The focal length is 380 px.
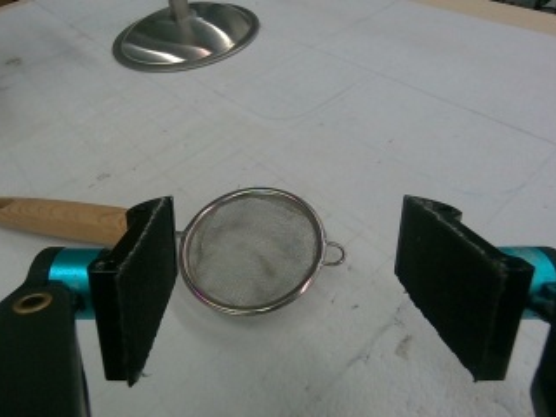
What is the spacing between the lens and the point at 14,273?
19.0 cm

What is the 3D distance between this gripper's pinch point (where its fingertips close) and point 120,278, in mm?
55

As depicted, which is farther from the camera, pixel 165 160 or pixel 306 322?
pixel 165 160

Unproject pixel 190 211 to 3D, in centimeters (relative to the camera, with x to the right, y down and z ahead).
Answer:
(-5.0, 0.1, 21.3)

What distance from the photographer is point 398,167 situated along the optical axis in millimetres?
227

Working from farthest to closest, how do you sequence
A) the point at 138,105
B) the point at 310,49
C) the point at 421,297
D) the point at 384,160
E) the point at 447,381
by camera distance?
the point at 310,49
the point at 138,105
the point at 384,160
the point at 447,381
the point at 421,297

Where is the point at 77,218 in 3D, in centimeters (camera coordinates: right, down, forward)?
(-10.4, 0.5, 18.9)

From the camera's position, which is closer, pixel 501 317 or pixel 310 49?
pixel 501 317

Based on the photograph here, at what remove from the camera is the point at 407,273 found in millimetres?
103

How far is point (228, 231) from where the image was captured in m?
0.194

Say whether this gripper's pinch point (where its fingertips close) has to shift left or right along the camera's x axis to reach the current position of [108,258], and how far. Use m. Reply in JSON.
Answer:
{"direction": "left", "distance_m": 0.033}

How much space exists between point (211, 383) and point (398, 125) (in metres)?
0.194

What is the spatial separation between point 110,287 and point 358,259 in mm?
139

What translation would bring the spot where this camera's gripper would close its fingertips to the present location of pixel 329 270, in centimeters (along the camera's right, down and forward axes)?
(2.4, 2.3, 7.0)

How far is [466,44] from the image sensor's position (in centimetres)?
31.7

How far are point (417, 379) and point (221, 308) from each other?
82 mm

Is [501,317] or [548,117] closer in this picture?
[501,317]

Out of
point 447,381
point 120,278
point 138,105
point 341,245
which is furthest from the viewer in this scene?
point 138,105

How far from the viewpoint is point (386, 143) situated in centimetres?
24.3

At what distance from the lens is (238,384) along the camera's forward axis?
147 millimetres

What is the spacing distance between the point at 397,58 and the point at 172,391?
11.35 inches

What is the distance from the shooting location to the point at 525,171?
0.721 feet

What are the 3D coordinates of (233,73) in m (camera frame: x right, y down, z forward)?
(-0.037, -0.113, 0.313)

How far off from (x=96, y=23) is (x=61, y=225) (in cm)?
32.9

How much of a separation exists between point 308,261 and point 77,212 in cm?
12.2

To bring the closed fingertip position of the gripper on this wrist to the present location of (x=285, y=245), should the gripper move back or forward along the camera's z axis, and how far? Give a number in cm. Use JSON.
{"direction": "forward", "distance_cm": 7.3}

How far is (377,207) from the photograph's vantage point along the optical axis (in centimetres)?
20.8
